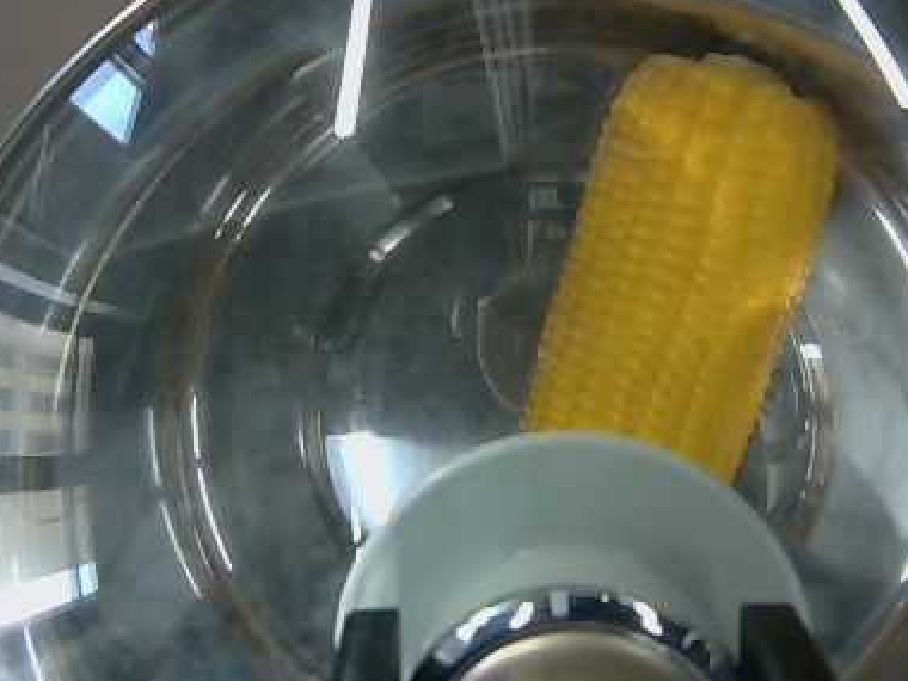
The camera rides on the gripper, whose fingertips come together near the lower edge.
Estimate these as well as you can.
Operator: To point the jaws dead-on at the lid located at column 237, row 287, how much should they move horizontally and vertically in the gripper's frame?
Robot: left by 2.7 inches, then up by 1.7 inches
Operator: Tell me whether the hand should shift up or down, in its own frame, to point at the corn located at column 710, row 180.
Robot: up
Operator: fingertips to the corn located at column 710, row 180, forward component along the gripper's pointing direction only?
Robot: 2.6 inches
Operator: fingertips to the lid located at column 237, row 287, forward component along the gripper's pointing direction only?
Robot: 3.7 inches
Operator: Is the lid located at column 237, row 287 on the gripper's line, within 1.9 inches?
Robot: no
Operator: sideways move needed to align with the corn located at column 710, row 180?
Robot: right by 1.3 inches
